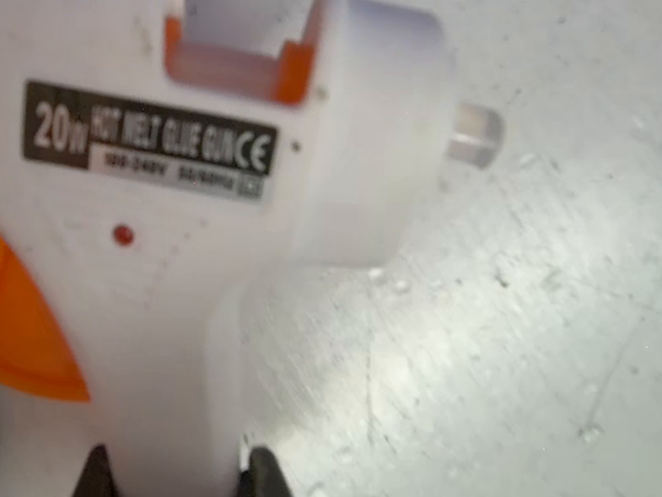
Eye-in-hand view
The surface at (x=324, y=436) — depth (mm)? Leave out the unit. 128
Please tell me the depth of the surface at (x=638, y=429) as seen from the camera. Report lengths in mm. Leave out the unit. 141
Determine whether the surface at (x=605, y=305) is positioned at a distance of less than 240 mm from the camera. yes
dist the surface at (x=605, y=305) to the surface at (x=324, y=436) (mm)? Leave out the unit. 60
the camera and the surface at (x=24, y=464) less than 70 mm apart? no
